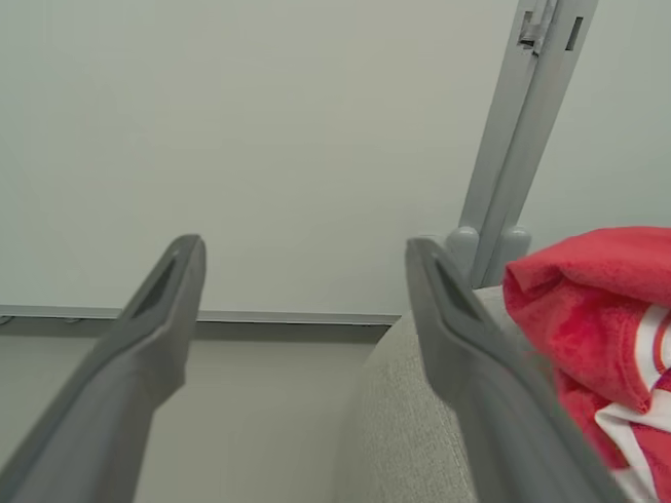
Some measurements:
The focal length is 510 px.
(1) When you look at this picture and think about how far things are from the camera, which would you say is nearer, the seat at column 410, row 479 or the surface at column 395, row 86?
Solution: It's the seat at column 410, row 479.
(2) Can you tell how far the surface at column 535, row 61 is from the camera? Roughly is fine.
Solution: Around 22 inches.
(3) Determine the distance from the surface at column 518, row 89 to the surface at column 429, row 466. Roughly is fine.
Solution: It's about 17 inches.
